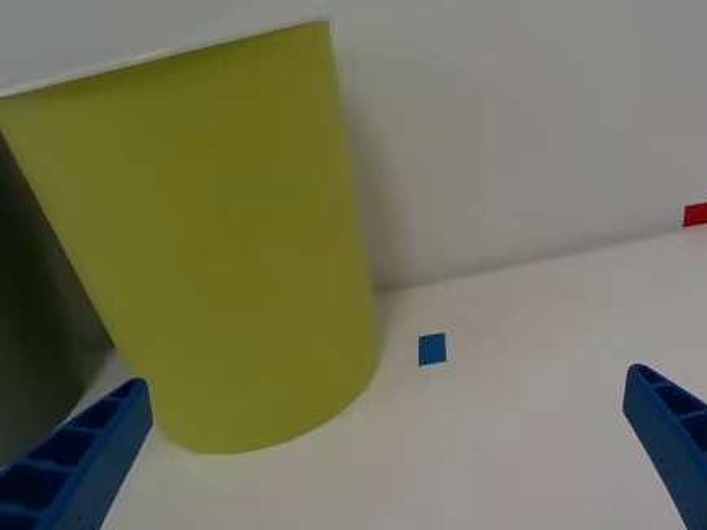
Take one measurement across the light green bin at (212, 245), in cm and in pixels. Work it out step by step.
Actual size ≈ 16.5 cm
Edge pixels: (83, 284), (360, 217)
Apparent size = √((360 − 83)² + (284 − 217)²) = 285 px
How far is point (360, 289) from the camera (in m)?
0.41
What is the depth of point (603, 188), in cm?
51.8
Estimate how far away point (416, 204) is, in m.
0.52
